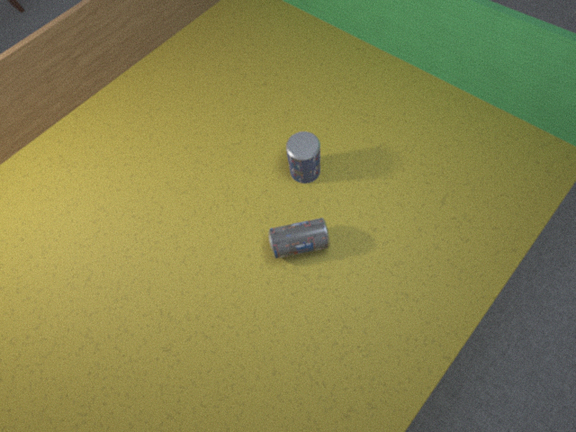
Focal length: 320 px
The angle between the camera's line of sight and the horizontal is 66°.
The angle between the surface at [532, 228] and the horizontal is 0°.
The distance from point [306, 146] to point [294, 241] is 206 millimeters.
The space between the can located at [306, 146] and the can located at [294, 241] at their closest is 110 millimeters.
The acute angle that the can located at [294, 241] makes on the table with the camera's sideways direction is 10°.
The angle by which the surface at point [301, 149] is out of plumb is 90°.
